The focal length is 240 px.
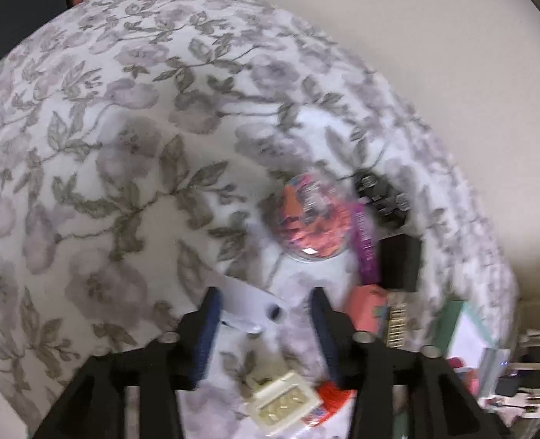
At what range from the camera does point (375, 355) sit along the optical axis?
64 mm

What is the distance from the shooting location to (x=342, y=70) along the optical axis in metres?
0.293

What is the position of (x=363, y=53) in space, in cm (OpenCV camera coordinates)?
(16.7, -29.8, 32.4)

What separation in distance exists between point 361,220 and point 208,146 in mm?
154

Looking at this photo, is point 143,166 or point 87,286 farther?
point 143,166

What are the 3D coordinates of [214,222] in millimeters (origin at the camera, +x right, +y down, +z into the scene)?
(-44, 2, 183)

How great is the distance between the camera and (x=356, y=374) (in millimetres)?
62

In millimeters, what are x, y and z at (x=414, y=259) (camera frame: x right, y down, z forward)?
(133, 35, 187)

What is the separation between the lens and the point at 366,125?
269mm

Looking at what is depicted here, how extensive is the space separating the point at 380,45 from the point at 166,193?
0.409 meters

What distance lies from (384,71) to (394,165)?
0.210 metres

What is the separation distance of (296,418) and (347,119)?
30.7cm

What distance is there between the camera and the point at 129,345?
0.452 ft

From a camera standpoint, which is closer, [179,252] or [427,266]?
[179,252]

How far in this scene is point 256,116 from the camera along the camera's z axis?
0.222m

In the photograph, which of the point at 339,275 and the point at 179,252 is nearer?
the point at 179,252

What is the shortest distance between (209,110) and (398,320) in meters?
0.278

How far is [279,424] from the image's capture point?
126 mm

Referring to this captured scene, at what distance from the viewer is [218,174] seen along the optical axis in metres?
0.193

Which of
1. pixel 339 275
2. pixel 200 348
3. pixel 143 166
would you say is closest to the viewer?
pixel 200 348

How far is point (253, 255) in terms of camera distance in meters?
0.186

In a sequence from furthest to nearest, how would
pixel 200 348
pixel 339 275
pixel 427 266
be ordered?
pixel 427 266
pixel 339 275
pixel 200 348

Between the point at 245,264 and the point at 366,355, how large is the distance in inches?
5.06
